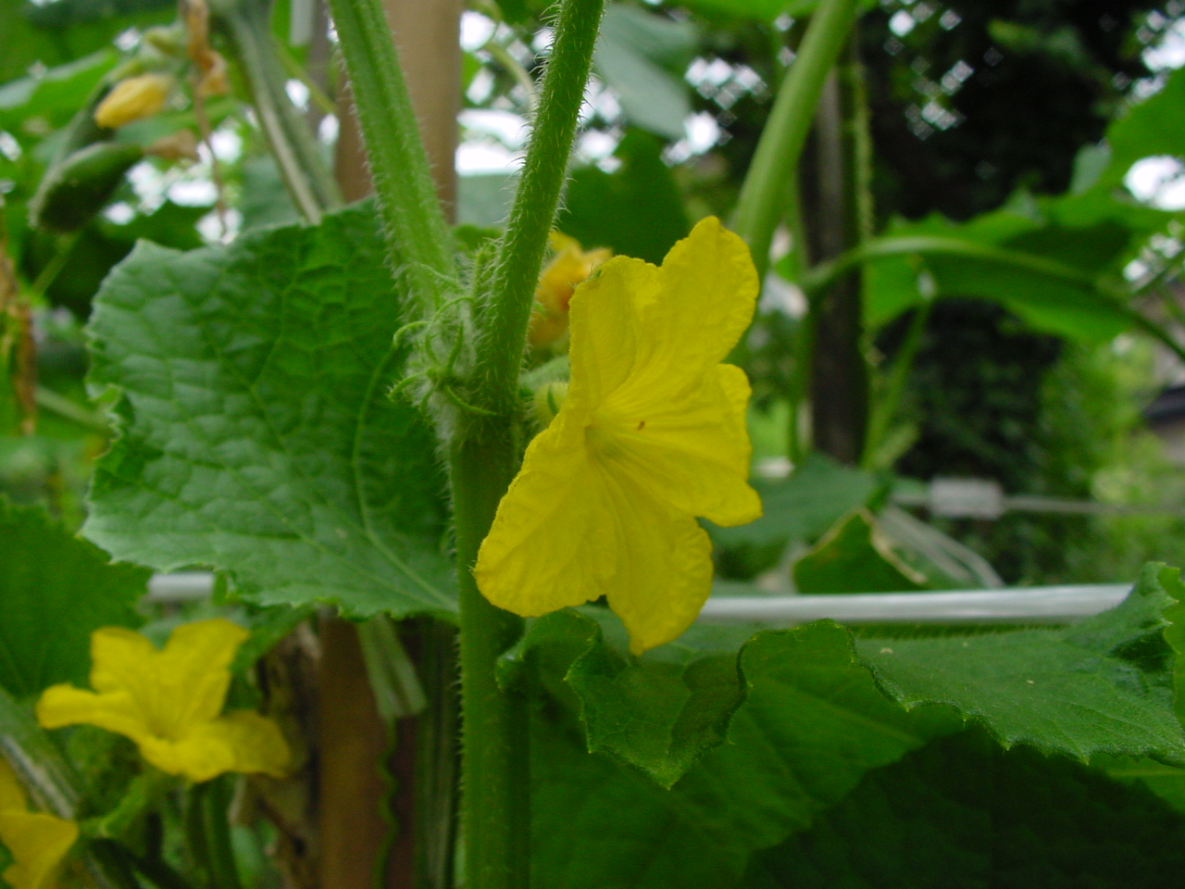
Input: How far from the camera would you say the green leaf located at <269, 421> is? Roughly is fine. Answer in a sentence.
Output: In this image, the depth of the green leaf located at <269, 421> is roughly 187 mm.
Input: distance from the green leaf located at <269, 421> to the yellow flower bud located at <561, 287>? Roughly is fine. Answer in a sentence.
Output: A straight line from the green leaf located at <269, 421> to the yellow flower bud located at <561, 287> would be 58 mm long.
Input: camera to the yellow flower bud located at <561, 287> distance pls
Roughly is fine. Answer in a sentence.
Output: The distance from the camera to the yellow flower bud located at <561, 287> is 220 mm.
